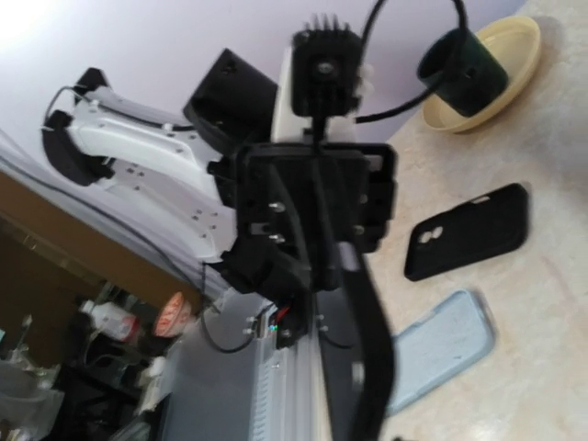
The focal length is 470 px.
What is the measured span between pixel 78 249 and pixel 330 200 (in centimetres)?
178.0

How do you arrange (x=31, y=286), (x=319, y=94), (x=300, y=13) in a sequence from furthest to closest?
(x=31, y=286), (x=300, y=13), (x=319, y=94)

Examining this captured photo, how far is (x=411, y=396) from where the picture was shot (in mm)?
410

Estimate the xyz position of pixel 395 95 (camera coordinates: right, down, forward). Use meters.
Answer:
(0.177, -0.210, 0.758)

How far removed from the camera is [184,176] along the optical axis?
1.461ft

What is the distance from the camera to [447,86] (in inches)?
21.30

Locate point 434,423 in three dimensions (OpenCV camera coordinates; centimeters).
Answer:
(12.4, 17.4, 37.5)

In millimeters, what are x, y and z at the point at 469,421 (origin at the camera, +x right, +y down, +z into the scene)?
(145, 161, 346)

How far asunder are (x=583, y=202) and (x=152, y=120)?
1.331 feet

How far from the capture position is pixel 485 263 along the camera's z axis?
43.2 centimetres

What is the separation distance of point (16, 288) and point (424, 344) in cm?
488.9

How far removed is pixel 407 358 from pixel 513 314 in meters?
0.119

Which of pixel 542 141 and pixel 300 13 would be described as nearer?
pixel 542 141

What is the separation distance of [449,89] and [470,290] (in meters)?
0.254

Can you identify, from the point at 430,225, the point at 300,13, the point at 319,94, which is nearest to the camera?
the point at 319,94

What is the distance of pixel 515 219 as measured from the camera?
1.392 feet

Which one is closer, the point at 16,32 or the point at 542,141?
the point at 542,141

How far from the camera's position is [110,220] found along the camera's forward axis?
92.8cm

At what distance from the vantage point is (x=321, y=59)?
226mm

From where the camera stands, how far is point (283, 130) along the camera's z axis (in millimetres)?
287

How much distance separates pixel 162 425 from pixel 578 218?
82.0 centimetres

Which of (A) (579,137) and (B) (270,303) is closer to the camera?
(A) (579,137)

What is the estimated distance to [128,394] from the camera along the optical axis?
3.360 m
